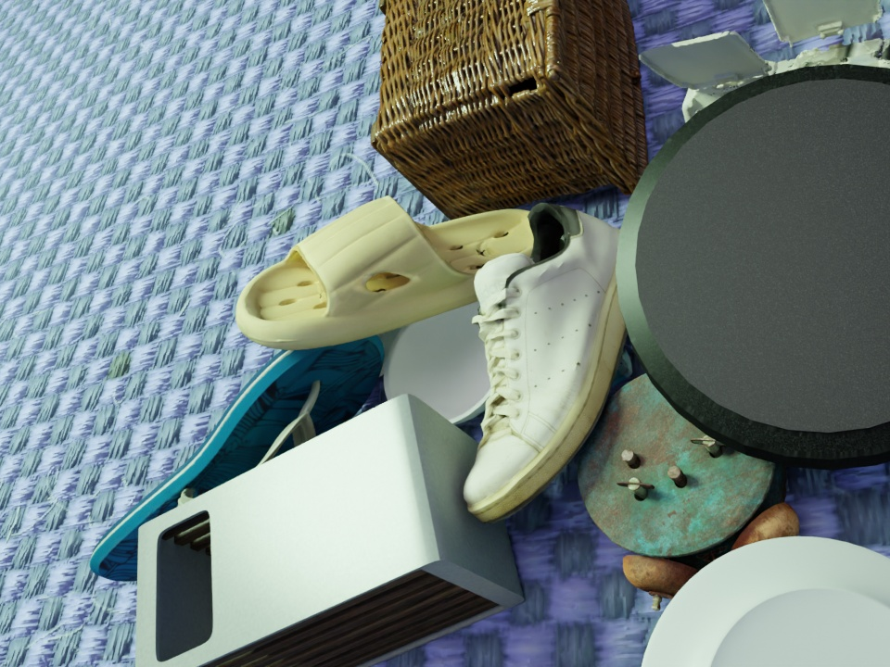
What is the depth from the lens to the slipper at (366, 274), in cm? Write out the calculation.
Edge pixels: (235, 317), (527, 216)
Real size across the line of sight: about 22.8 cm
Apparent size = sqrt((527 - 235)^2 + (317 - 216)^2) = 309 px
Focal length: about 850 px
Depth = focal length * real size / apparent size = 850 * 22.8 / 309 = 62.7 cm
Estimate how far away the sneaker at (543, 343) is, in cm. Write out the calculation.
Edge pixels: (539, 203), (521, 506)
Real size across the line of sight: about 20.3 cm
Apparent size = sqrt((539 - 521)^2 + (506 - 203)^2) = 304 px
Depth = focal length * real size / apparent size = 850 * 20.3 / 304 = 56.8 cm
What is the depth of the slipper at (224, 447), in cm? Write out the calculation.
Edge pixels: (90, 562), (383, 343)
Real size across the line of sight: about 28.1 cm
Apparent size = sqrt((383 - 90)^2 + (562 - 343)^2) = 366 px
Depth = focal length * real size / apparent size = 850 * 28.1 / 366 = 65.3 cm
